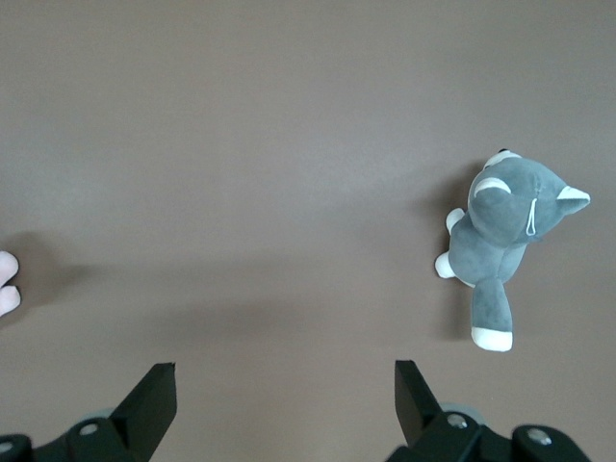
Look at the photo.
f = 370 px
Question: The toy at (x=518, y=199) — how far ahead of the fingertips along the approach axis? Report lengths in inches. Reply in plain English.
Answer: Projected onto the approach axis, the distance from the fingertips to the toy at (x=518, y=199) comes to 11.4 in.

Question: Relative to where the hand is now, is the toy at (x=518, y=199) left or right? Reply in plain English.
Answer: Relative to the end effector, the toy at (x=518, y=199) falls on the right.

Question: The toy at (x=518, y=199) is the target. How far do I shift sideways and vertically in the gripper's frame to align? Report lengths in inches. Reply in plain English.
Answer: Aligning the claw with the toy at (x=518, y=199) in the tool frame takes 10.4 in right and 2.6 in up.

